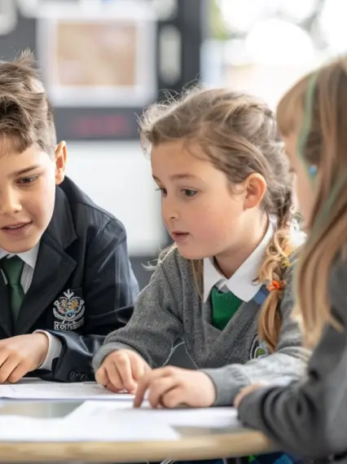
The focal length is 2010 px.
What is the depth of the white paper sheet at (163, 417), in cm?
212.0
